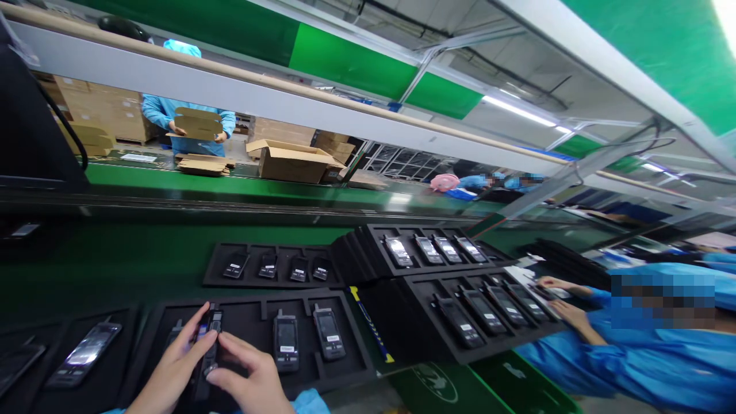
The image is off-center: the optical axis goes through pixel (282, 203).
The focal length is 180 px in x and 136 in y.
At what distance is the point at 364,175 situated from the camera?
1671 mm

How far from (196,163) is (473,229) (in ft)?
5.211

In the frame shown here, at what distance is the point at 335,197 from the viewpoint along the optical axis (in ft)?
5.503

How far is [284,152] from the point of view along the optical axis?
1207mm

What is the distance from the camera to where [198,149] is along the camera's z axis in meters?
1.437

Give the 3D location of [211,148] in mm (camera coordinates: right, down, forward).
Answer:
(-593, -607, 1526)

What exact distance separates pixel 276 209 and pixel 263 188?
317 millimetres

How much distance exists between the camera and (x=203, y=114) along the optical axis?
1151mm

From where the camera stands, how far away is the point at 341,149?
144.82 inches

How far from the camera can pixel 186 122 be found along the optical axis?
1163mm

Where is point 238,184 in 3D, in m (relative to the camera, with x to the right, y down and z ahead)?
(-0.316, -0.170, 1.311)

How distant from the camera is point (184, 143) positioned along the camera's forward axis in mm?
1390

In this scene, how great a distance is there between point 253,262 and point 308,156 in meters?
0.938

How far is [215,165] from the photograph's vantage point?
1.345 meters

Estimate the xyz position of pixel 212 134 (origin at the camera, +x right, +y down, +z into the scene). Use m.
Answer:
(-0.485, -0.621, 1.254)
